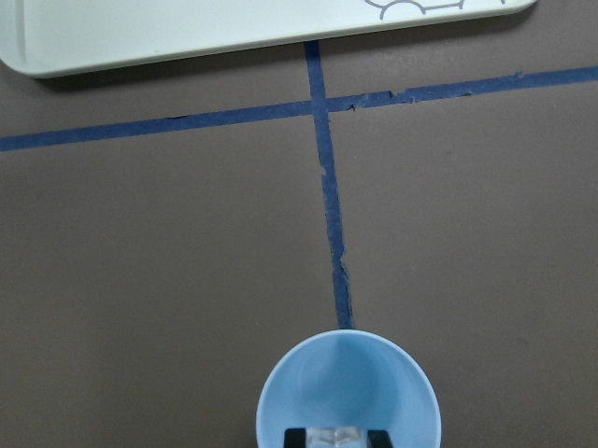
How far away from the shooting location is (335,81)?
289 mm

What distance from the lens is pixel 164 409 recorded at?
0.262 meters

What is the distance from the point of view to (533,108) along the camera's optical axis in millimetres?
282

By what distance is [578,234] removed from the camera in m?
0.270

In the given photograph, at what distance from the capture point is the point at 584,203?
0.895 ft

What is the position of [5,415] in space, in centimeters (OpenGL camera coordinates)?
(-18.1, -11.9, -26.4)

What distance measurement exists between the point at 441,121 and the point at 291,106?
9.9 centimetres

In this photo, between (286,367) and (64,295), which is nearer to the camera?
(286,367)

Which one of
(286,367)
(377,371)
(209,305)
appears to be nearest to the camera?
(286,367)

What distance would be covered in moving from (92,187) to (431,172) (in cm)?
22.0

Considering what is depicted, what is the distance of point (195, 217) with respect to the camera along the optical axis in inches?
10.96

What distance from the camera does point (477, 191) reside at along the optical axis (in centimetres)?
27.6

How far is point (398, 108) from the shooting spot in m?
0.285

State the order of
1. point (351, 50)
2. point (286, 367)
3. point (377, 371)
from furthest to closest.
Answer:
point (351, 50) > point (377, 371) > point (286, 367)

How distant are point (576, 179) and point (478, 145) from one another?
0.065 m

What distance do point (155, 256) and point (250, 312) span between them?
0.071 meters

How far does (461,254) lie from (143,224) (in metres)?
0.203

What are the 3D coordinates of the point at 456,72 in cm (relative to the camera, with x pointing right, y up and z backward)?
(10.4, 10.0, -28.7)

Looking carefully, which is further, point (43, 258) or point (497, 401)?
point (43, 258)

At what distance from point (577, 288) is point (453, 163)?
10.8 centimetres

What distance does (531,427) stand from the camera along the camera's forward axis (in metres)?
0.254

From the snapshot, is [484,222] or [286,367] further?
[484,222]

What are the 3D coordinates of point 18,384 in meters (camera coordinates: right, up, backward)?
(-0.175, -0.100, -0.266)
